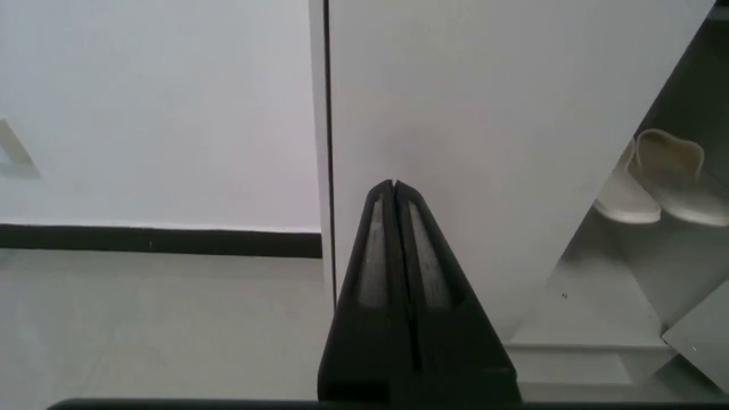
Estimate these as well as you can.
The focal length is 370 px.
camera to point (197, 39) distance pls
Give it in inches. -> roughly 18.1 inches
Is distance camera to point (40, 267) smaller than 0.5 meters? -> no
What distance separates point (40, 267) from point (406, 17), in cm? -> roughly 80.7 centimeters
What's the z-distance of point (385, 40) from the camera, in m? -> roughly 0.220 meters
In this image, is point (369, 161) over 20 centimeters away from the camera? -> yes
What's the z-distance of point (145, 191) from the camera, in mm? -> roughly 619 millimeters
